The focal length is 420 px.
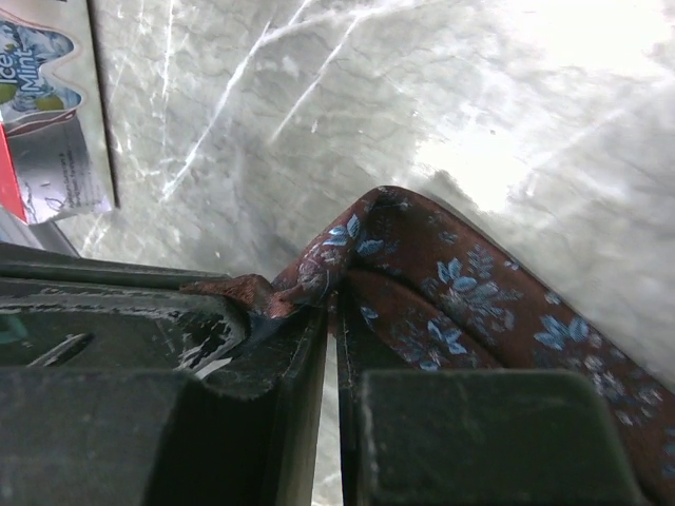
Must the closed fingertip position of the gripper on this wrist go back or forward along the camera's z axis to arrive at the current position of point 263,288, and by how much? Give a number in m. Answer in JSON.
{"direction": "back", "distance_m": 0.041}

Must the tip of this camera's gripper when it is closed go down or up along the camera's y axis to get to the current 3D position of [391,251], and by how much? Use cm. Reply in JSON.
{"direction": "up", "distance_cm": 1.8}

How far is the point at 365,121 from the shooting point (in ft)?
0.447

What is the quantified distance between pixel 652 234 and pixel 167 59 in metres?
0.198

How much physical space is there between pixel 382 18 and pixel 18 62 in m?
0.187

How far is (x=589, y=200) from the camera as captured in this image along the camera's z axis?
0.105 metres

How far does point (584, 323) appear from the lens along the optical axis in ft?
0.364

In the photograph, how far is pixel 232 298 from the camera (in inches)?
4.21

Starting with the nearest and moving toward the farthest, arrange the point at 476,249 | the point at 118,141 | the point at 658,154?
the point at 658,154 → the point at 476,249 → the point at 118,141

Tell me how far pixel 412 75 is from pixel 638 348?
0.319ft

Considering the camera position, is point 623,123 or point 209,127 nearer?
point 623,123

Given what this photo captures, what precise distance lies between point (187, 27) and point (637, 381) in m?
0.204

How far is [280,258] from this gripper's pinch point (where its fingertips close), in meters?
0.040

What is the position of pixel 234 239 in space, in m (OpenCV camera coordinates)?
(-0.052, -0.005, 0.194)

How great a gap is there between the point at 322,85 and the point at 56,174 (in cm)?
17.1

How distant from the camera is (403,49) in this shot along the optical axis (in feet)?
0.402

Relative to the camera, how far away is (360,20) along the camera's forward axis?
128mm

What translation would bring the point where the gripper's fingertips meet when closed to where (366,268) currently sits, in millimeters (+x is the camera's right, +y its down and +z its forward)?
(12, -13, -10)

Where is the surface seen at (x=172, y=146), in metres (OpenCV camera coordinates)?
(-0.085, -0.052, 0.204)

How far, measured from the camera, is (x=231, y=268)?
0.662ft

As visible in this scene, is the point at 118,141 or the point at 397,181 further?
the point at 118,141

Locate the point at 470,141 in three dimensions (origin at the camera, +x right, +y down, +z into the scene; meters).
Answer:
(0.036, -0.031, 0.118)

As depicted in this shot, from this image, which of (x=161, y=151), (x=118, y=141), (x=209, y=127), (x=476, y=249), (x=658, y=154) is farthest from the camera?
(x=118, y=141)

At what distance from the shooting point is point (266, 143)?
6.52 inches

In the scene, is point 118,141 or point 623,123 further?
point 118,141

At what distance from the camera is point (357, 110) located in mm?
137
